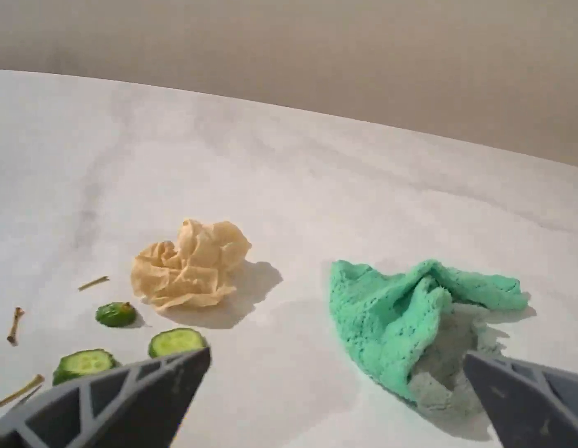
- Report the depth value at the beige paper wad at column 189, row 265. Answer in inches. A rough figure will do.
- Around 10 in.
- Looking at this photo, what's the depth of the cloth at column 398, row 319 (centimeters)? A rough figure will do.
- Roughly 23 cm from the viewpoint.
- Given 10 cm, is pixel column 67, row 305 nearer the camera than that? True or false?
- False.
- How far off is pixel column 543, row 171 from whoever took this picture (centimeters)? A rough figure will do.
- It's 63 cm away.
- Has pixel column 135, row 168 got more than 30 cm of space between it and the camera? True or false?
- True.
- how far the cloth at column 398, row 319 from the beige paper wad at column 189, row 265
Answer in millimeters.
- Somewhere around 128 mm.
